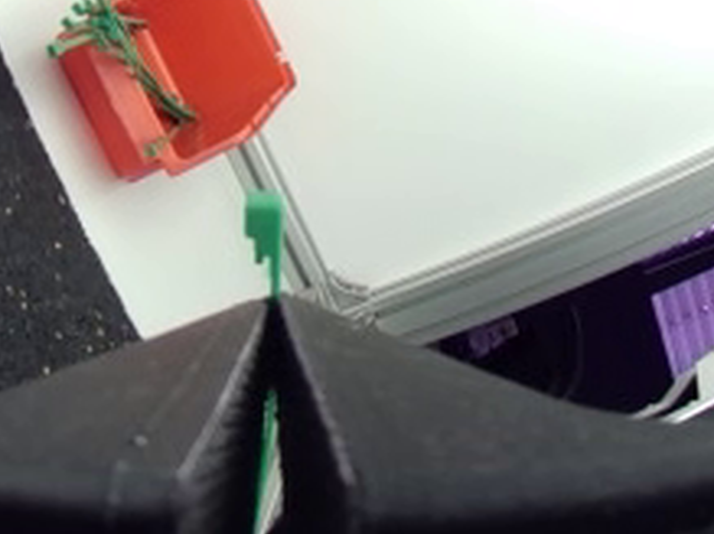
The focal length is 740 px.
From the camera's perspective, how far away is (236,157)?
838 millimetres

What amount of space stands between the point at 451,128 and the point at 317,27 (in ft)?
0.631

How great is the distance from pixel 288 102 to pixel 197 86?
0.151 m

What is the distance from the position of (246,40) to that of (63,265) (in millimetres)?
337

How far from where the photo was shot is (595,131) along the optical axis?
0.819 metres

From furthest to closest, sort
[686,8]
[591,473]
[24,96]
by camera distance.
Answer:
1. [686,8]
2. [24,96]
3. [591,473]

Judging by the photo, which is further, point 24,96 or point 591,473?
point 24,96

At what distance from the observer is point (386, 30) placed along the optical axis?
2.623 feet

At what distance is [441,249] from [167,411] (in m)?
0.842

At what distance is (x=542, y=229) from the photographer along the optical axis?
0.848 m

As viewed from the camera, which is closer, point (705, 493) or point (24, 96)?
point (705, 493)

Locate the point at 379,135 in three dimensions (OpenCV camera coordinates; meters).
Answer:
(0.027, -0.152, 0.846)

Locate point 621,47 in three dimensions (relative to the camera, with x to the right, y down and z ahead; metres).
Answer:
(0.305, -0.236, 0.777)

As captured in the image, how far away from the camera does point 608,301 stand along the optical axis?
204.4 centimetres

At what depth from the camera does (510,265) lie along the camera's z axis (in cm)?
85.2

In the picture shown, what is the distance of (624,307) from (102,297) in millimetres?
1818

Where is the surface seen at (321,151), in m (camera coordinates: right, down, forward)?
(-0.042, -0.136, 0.861)

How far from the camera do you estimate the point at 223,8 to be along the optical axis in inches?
26.82

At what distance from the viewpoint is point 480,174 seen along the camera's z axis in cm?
85.2

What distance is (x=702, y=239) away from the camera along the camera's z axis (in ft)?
8.306

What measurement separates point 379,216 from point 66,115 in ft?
1.423

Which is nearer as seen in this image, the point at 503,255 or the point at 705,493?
the point at 705,493

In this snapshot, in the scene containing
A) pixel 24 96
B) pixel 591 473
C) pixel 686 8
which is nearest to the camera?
pixel 591 473
